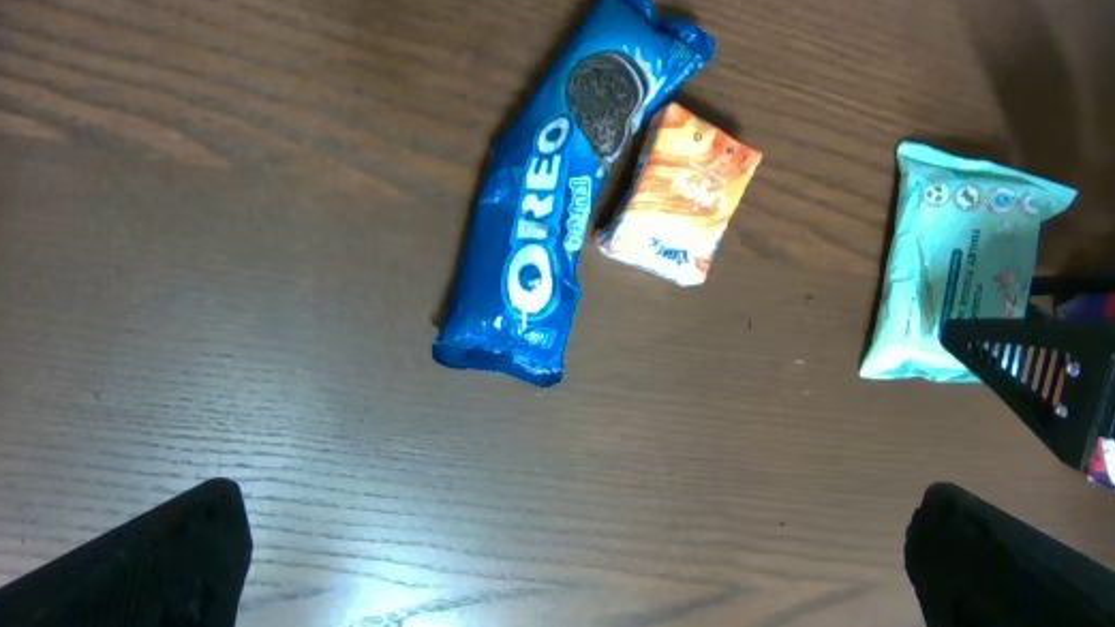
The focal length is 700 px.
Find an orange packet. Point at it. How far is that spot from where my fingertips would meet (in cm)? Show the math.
Where the fingertips would meet: at (569, 521), depth ≈ 9.5 cm
Orange packet: at (662, 238), depth ≈ 31.8 cm
Forward = object depth - fingertip depth = 31.8 - 9.5 = 22.3 cm
Right of the fingertips ≈ 4.0 cm
Down from the fingertips ≈ -5.1 cm
Distance = sqrt(forward^2 + right^2 + down^2) = sqrt(22.3^2 + 4.0^2 + (-5.1)^2) = 23.2 cm
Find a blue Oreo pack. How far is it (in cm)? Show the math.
Position in the image: (634, 56)
Edges: (479, 369), (650, 0)
Span in pixels = sqrt((650 - 479)^2 + (369 - 0)^2) = 407 px
Physical span ≈ 18.7 cm
Depth = focal length * physical span / span in pixels = 700 * 18.7 / 407 = 32.2 cm
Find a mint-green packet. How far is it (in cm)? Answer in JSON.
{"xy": [976, 206], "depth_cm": 37.6}
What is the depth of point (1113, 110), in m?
0.428
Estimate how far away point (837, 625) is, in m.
0.402
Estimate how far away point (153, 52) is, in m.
0.281
